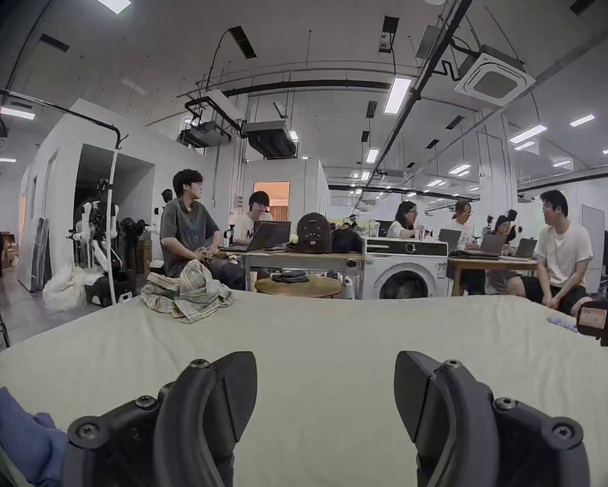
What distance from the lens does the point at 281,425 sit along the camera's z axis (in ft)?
0.819

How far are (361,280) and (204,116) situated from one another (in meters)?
5.643

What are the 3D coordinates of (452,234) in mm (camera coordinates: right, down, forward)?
(1248, -94, 1554)

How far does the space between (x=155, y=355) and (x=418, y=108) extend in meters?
7.687

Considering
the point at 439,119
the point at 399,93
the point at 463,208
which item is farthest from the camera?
the point at 439,119

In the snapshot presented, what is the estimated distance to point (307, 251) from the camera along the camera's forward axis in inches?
53.19

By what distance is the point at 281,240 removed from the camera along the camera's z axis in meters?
1.699

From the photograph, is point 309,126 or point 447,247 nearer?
point 447,247

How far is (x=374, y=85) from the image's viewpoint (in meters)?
3.063

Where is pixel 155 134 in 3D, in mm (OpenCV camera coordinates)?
(-3277, -2410, 3685)

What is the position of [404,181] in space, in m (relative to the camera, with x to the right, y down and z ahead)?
(3.750, -2.411, 7.452)

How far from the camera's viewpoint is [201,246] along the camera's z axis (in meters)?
1.582

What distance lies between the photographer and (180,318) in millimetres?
603

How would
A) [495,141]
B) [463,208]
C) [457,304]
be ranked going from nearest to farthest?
[457,304] < [463,208] < [495,141]

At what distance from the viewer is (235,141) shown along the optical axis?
5668 mm

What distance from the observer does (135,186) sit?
12.770 feet

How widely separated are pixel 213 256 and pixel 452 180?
26.788 ft

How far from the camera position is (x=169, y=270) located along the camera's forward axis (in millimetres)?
1413

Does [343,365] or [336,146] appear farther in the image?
[336,146]

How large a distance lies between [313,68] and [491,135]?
546.0cm

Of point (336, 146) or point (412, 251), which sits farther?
point (336, 146)

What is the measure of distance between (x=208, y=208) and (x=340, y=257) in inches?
209.58

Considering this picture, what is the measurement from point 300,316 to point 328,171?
753.9 cm
